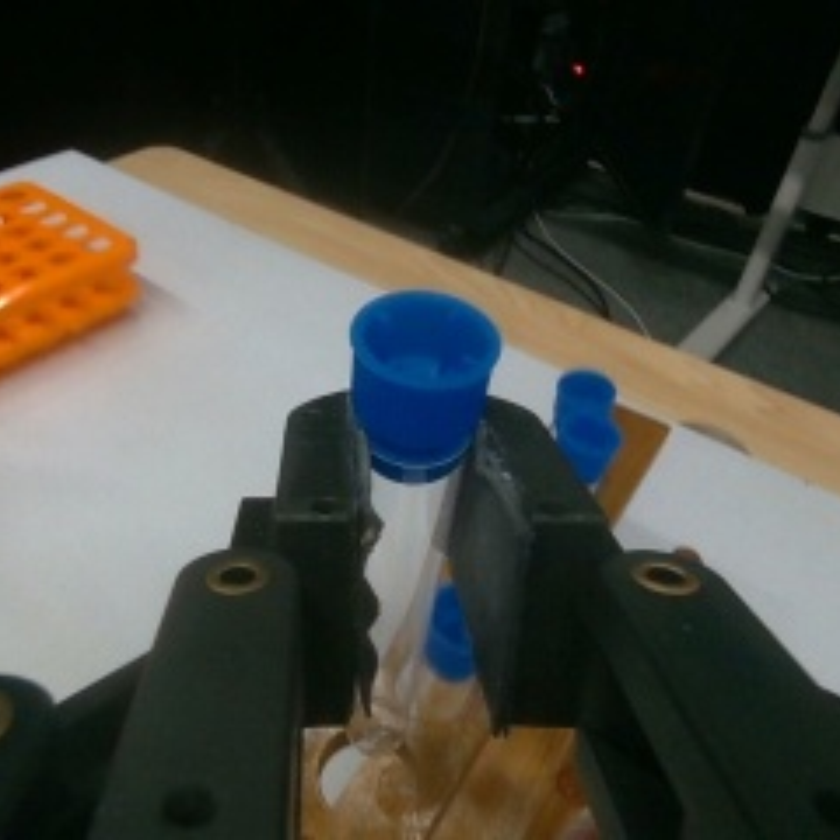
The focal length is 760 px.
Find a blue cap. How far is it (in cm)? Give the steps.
Pixel: (428, 341)
Edges: (425, 292), (425, 477)
Size in the image = 477 - 292 = 185 px
True size: about 1.9 cm
Depth = focal length * true size / size in the image = 760 * 1.9 / 185 = 7.8 cm
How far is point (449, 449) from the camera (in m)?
0.08
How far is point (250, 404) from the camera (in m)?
0.40
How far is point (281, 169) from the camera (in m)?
1.70
